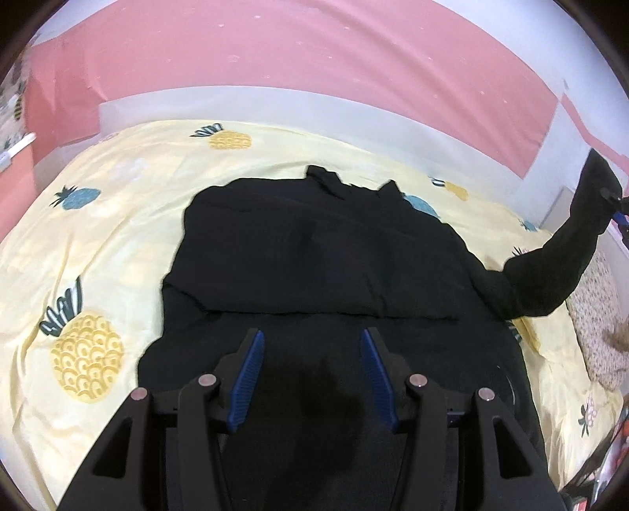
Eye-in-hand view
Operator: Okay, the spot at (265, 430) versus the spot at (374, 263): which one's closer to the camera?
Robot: The spot at (265, 430)
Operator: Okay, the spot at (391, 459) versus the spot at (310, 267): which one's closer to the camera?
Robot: The spot at (391, 459)
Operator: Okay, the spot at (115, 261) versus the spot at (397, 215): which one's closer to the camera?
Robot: The spot at (115, 261)
